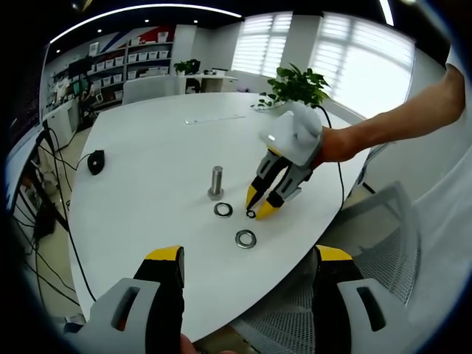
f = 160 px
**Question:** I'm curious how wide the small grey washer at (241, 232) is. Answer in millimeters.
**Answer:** 36 mm

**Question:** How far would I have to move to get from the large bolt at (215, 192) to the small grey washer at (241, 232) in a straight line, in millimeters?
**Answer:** 94 mm

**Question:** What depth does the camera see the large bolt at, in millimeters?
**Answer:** 302 mm

